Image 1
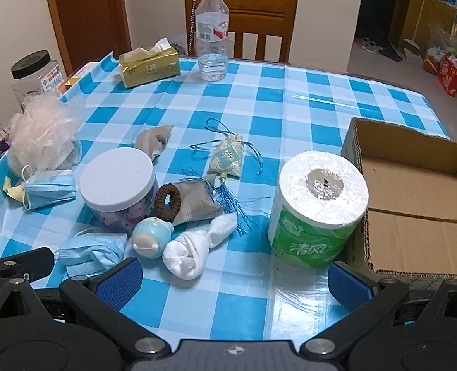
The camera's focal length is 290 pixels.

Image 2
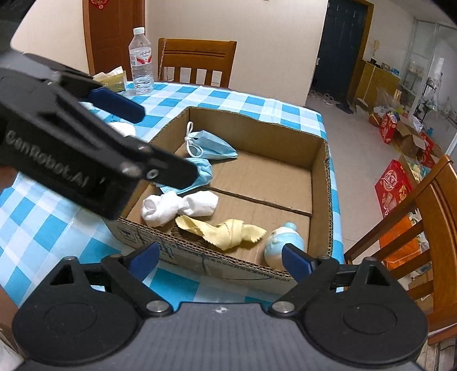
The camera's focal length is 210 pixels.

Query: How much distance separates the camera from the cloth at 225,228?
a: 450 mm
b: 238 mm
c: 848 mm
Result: b
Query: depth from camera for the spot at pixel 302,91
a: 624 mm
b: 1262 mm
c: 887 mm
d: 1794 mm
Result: d
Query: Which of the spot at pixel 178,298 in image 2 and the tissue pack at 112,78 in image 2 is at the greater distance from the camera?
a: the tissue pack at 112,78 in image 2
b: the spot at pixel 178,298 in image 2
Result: a
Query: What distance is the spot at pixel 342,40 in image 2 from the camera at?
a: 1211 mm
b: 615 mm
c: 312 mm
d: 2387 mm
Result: d
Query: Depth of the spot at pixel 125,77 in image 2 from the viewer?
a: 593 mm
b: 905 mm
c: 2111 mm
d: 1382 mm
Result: a
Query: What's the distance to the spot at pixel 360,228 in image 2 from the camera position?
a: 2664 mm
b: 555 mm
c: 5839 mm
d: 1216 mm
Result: d
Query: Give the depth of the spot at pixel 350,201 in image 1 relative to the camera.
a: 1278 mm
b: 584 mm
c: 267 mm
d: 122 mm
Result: c
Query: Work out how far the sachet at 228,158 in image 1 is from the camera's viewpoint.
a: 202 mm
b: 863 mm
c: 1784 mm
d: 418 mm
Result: d
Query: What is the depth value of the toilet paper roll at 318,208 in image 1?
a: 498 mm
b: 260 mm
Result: b
